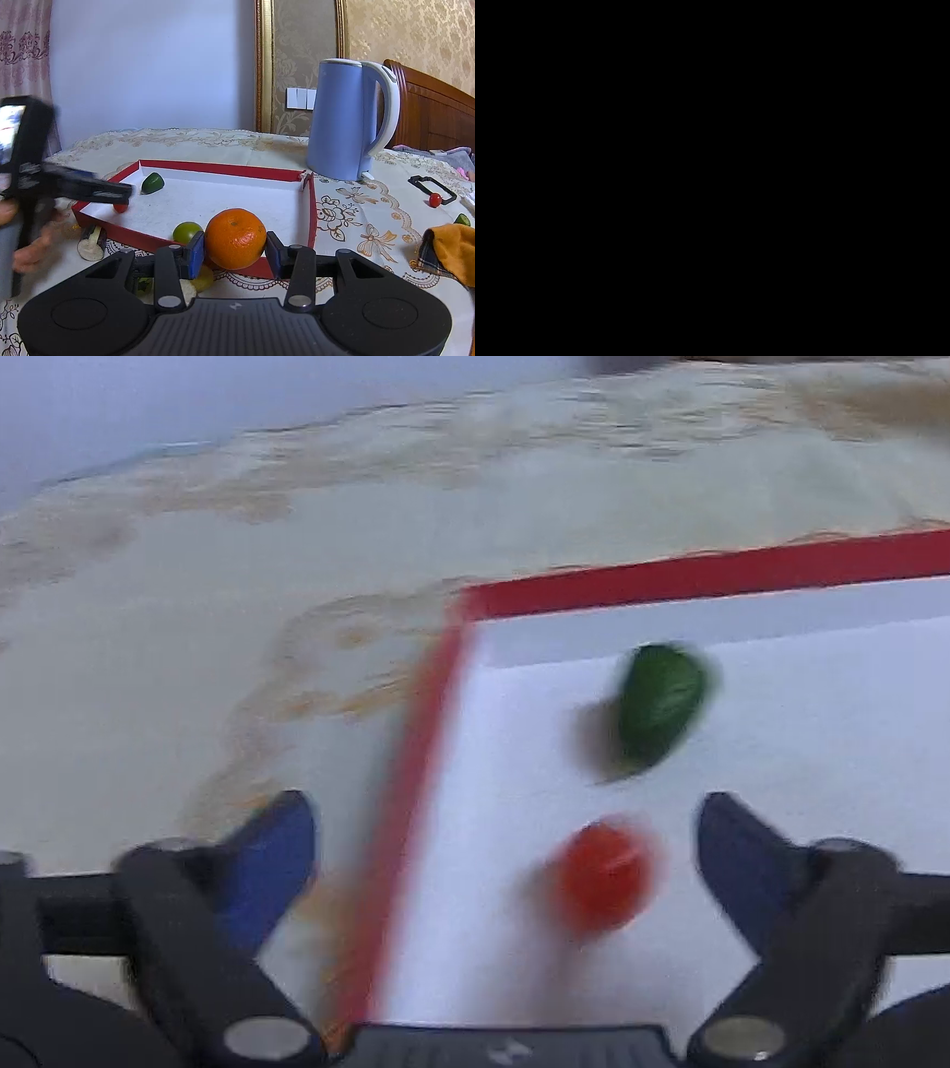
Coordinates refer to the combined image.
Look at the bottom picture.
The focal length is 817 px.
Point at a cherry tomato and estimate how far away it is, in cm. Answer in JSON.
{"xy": [604, 881], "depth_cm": 19.2}
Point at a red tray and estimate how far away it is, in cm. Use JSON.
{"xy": [858, 557], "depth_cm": 27.9}
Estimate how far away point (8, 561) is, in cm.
53.3
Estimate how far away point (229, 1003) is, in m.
0.064
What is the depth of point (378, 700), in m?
0.307
